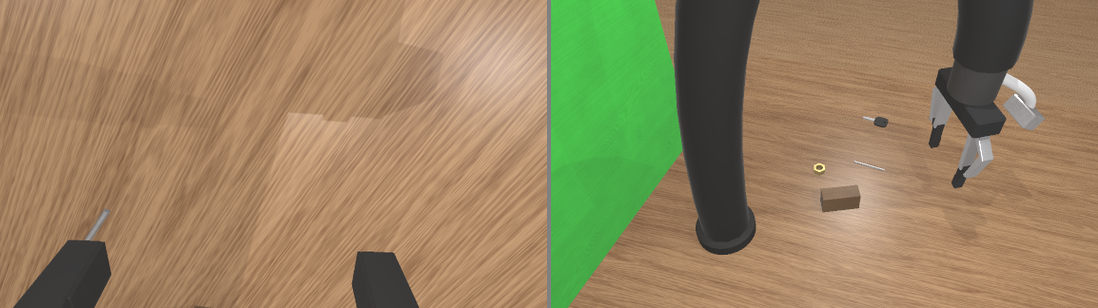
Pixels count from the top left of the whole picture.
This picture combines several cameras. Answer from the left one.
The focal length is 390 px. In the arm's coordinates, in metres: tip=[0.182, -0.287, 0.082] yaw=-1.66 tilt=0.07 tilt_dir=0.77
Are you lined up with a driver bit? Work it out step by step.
Driver bit: pixel (97, 225)
Spot straight below the gripper: (261, 135)
Offset right in the image ~ -0.093 m
Offset up in the image ~ -0.061 m
Image right, in the arm's axes = (cos(yaw), sin(yaw)) = (cos(-1.66), sin(-1.66)) = (-0.089, -0.996)
Image up, in the arm's axes = (-sin(yaw), cos(yaw)) = (0.996, -0.089)
Move = offset right * image right + offset up * image up = -0.093 * (-0.089, -0.996) + (-0.061) * (0.996, -0.089) = (-0.052, 0.098) m
Goal = tip + move = (0.182, -0.287) + (-0.052, 0.098) = (0.130, -0.189) m
Length of the move = sqrt((-0.052)**2 + 0.098**2) = 0.111 m
Lined up (within 0.02 m)? 0.111 >= 0.02, so no
